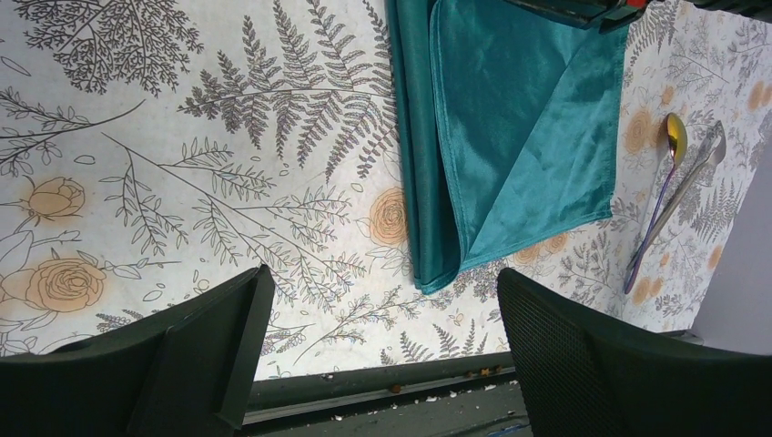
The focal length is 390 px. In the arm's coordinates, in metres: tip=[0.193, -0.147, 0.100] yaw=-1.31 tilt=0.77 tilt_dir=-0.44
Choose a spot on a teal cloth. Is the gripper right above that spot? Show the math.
Teal cloth: at (510, 109)
Where the gripper would land: (298, 214)
Offset right in the image: about 0.159 m
Offset up in the image: about 0.056 m
Image right, in the arm's axes = (cos(yaw), sin(yaw)) = (cos(-1.31), sin(-1.31)) = (0.258, -0.966)
Image up, in the arm's axes = (-sin(yaw), cos(yaw)) = (0.966, 0.258)
Move = offset right * image right + offset up * image up = 0.159 * (0.258, -0.966) + 0.056 * (0.966, 0.258) = (0.095, -0.139) m
Goal = tip + move = (0.193, -0.147) + (0.095, -0.139) = (0.288, -0.286) m
Distance to move = sqrt(0.095^2 + (-0.139)^2) = 0.168 m
Lined up (within 0.02 m)? 0.168 >= 0.02, so no
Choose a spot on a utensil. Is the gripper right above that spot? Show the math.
Utensil: at (674, 125)
Where the gripper would land: (298, 214)
Offset right in the image: about 0.410 m
Offset up in the image: about 0.038 m
Image right, in the arm's axes = (cos(yaw), sin(yaw)) = (cos(-1.31), sin(-1.31)) = (0.258, -0.966)
Image up, in the arm's axes = (-sin(yaw), cos(yaw)) = (0.966, 0.258)
Move = offset right * image right + offset up * image up = 0.410 * (0.258, -0.966) + 0.038 * (0.966, 0.258) = (0.142, -0.386) m
Goal = tip + move = (0.193, -0.147) + (0.142, -0.386) = (0.335, -0.533) m
Distance to move = sqrt(0.142^2 + (-0.386)^2) = 0.411 m
Lined up (within 0.02 m)? 0.411 >= 0.02, so no
